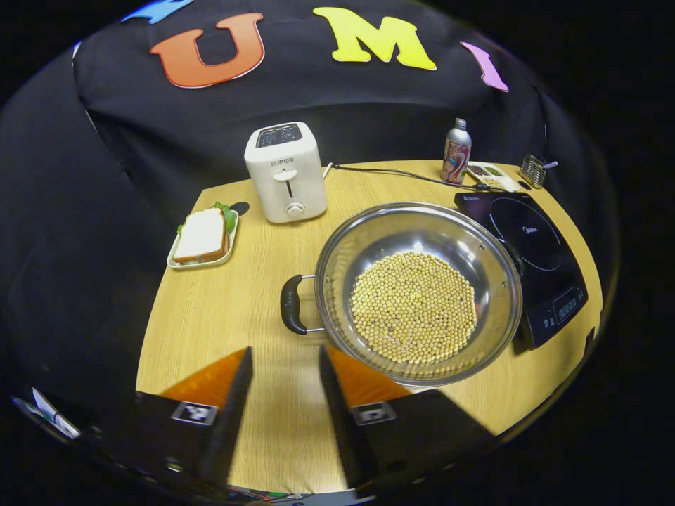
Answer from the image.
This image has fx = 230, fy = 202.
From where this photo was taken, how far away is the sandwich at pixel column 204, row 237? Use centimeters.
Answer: About 34.8 cm from the camera.
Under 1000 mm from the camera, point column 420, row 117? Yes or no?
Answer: Yes
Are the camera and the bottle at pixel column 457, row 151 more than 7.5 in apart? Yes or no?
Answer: Yes
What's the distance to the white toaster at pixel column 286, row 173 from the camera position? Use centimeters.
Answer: Maybe 32.8 cm.
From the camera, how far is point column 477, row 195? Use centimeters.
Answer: Close to 39.1 cm.
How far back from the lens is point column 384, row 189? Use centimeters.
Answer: It's 49.4 cm away.
